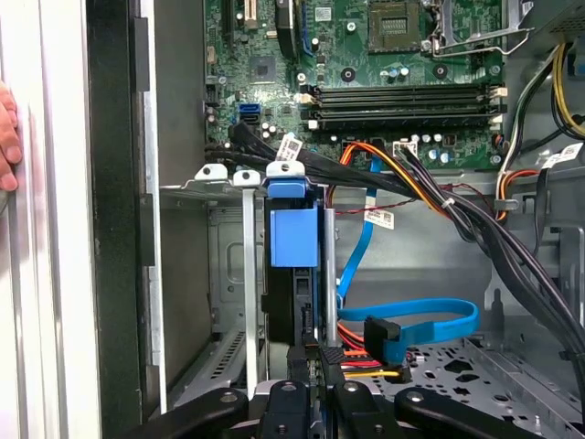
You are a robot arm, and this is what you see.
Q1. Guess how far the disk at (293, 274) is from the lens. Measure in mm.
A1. about 171 mm

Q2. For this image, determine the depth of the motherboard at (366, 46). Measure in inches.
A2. about 11.8 in

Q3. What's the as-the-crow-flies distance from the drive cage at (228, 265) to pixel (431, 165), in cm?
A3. about 19.4 cm

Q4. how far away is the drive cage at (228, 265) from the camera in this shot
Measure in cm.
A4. about 32.5 cm

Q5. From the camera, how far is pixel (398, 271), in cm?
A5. about 32.1 cm

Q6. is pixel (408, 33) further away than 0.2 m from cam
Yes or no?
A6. yes

